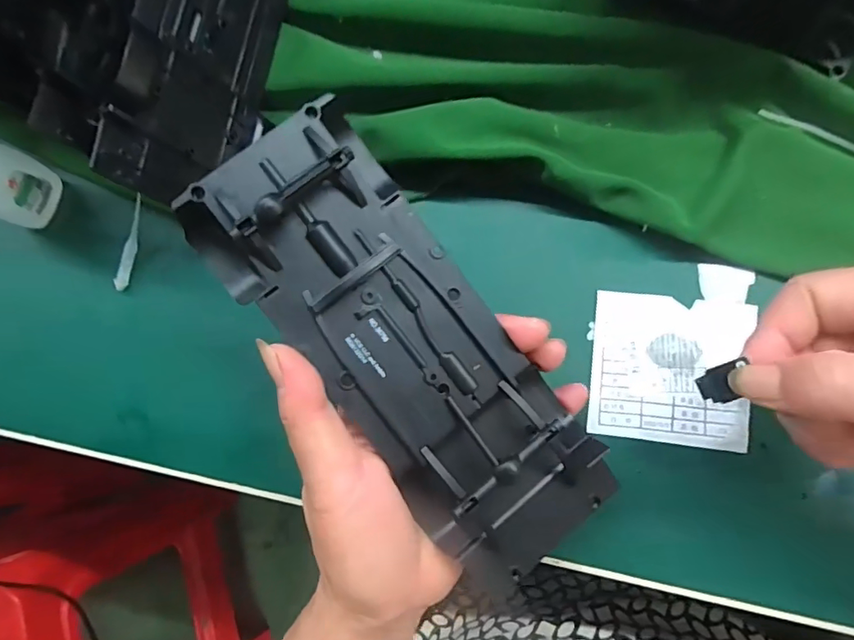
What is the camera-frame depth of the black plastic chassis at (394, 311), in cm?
21.1
